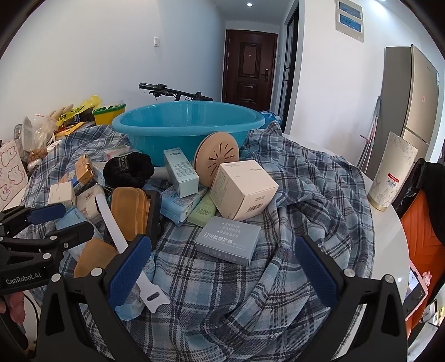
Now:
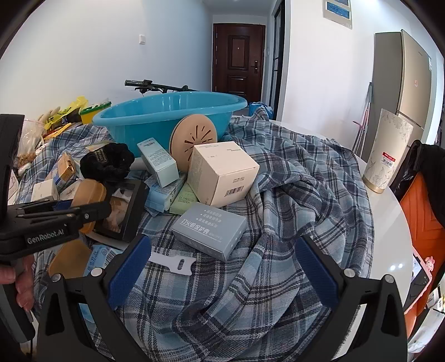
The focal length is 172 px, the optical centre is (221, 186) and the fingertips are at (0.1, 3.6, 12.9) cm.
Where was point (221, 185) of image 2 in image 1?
[245, 203]
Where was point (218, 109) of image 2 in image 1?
[240, 127]
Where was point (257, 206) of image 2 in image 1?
[274, 221]
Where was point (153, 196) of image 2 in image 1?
[171, 207]
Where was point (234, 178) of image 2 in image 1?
[256, 197]
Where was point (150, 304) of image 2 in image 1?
[177, 309]
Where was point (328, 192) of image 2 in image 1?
[336, 211]
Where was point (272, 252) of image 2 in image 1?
[287, 263]
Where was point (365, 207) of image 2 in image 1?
[369, 224]
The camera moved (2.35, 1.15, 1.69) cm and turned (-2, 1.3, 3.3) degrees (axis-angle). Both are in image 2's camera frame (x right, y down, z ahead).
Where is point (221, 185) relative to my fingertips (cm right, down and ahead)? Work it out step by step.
In image 1: (245, 203)
Lens distortion: small
Corrected for the turn = (245, 203) rotated by (2, -1.3, -3.3) degrees = (242, 196)
Disparity in x = 242 - 221 = 21 px
Pixels from centre = 242 - 221 = 21 px
Depth = (focal length * move right - pixels from centre * move ahead) / disparity = (172 * 2.35 - 21 * 1.69) / 21 = (404.2 - 35.49) / 21 = 368.71 / 21 = 17.6 cm
Right of the camera = (x - centre x) * depth / focal length = (221 - 221) * 17.6 / 172 = 0.0 cm
Down from the camera = (y - centre y) * depth / focal length = (185 - 186) * 17.6 / 172 = -0.1 cm
Offset = (right, down, depth) - fingertips = (0.0, -0.1, 17.6) - (0.1, 3.6, 12.9) = (-0.1, -3.7, 4.7) cm
Would closing now pinch that exact spot? no
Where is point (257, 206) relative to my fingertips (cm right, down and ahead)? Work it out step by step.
In image 1: (274, 221)
Lens distortion: too large to triangulate
Estimated depth: about 19.8 cm
Right of the camera = (x - centre x) * depth / focal length = (257 - 221) * 19.8 / 172 = 4.1 cm
Down from the camera = (y - centre y) * depth / focal length = (206 - 186) * 19.8 / 172 = 2.3 cm
Offset = (right, down, depth) - fingertips = (4.1, 2.3, 19.8) - (0.1, 3.6, 12.9) = (4.0, -1.3, 6.9) cm
Would closing now pinch that exact spot? no
